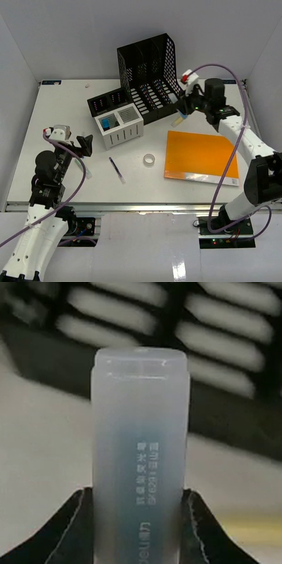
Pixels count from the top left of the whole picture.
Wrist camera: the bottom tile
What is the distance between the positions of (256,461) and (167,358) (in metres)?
0.261

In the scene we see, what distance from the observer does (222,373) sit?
0.387 meters

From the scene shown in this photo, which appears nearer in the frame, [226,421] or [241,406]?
[241,406]

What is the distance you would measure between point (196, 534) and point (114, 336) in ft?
0.947

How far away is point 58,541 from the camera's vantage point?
10.4cm

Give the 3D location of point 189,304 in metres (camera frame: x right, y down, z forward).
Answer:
(0.036, -0.088, 0.406)

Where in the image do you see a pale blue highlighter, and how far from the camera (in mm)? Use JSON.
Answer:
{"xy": [139, 418], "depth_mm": 131}

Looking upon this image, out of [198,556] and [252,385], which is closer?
[198,556]

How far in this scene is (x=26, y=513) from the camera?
1.185 feet

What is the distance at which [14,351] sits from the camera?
345 mm

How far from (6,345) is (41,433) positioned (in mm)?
70

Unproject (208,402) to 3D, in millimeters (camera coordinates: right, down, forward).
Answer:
(40, -12, 318)

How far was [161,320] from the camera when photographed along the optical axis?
396mm

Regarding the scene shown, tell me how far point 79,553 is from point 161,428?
0.123 ft

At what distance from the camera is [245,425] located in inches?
13.09

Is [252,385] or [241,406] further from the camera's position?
[252,385]

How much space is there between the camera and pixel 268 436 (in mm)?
336

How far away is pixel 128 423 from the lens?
0.131 m
